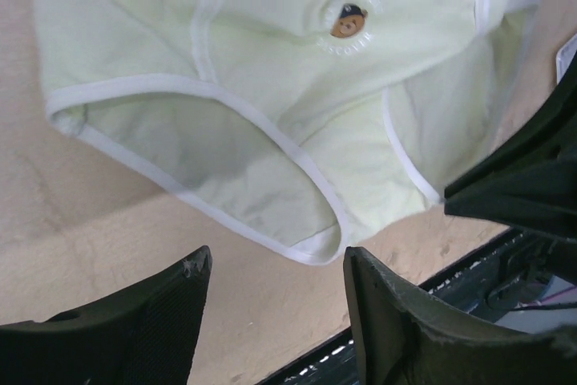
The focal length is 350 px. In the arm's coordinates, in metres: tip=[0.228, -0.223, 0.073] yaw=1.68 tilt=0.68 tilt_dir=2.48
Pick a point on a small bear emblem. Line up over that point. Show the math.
Small bear emblem: pixel (349, 26)
Where the gripper would land: (233, 203)
Offset right in the picture ≈ 0.073 m
Offset up in the picture ≈ 0.098 m
Picture right, in the arm's axes = (cos(yaw), sin(yaw)) = (cos(1.68), sin(1.68)) = (-0.109, 0.994)
Picture up, in the arm's axes = (-sin(yaw), cos(yaw)) = (-0.994, -0.109)
Move = offset right × picture right + offset up × picture up = 0.073 × (-0.109, 0.994) + 0.098 × (-0.994, -0.109) = (-0.105, 0.062) m
New position = tip + move = (0.228, -0.223) + (-0.105, 0.062) = (0.123, -0.161) m
Length of the move = √((-0.105)² + 0.062²) = 0.122 m
Lined up before moving (within 0.02 m)? 0.122 ≥ 0.02, so no
